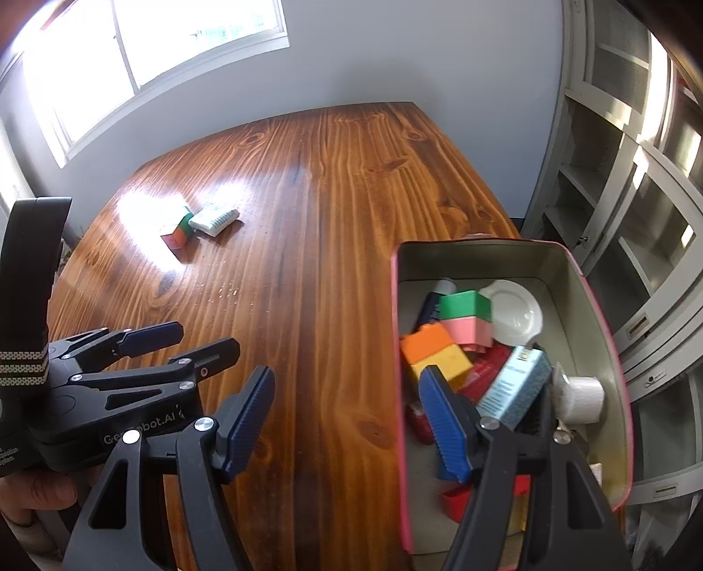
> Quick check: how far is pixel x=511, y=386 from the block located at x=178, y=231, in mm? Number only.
413
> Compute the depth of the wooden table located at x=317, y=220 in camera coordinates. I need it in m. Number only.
0.320
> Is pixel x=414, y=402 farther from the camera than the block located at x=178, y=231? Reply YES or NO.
NO
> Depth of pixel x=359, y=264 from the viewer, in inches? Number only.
10.7
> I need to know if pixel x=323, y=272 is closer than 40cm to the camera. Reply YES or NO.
YES
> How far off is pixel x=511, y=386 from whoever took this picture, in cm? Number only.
14.0
